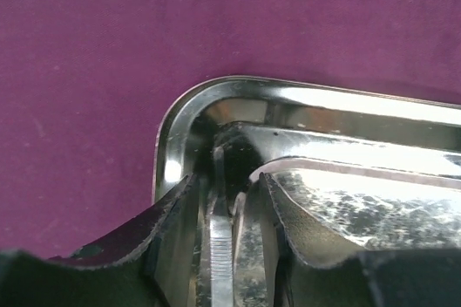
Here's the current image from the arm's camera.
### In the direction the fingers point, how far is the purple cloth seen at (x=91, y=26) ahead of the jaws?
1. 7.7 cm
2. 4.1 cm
2

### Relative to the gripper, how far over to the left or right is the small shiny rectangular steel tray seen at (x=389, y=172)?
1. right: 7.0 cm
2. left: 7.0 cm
1

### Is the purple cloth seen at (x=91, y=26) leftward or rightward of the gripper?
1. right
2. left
2

